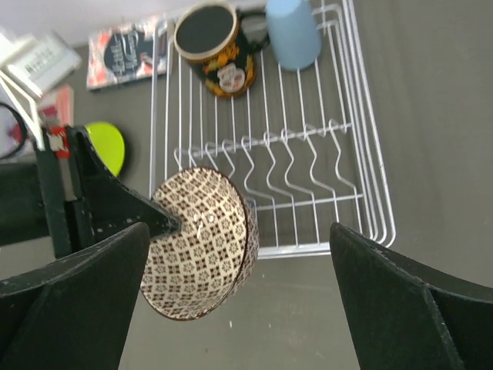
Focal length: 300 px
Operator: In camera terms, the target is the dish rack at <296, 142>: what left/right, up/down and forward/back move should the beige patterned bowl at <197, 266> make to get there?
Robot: Right 5.0 in, up 5.7 in, forward 8.6 in
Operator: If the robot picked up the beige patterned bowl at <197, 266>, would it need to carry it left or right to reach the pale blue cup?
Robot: Right
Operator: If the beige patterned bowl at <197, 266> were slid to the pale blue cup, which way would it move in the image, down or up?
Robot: Up
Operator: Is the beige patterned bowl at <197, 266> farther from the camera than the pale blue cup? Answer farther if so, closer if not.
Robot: Closer
